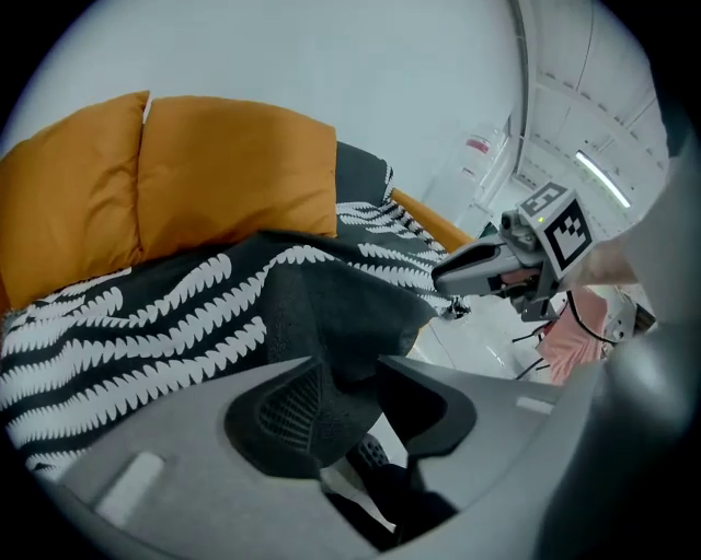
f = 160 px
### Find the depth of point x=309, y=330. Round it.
25 cm, roughly.

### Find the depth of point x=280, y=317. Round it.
24 cm, roughly.

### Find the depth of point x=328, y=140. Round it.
42 cm, roughly.

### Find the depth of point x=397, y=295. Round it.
32 cm, roughly.

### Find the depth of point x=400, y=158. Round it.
85 cm, roughly.

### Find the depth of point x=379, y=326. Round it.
29 cm, roughly.

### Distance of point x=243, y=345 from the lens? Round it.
It's about 20 cm away.

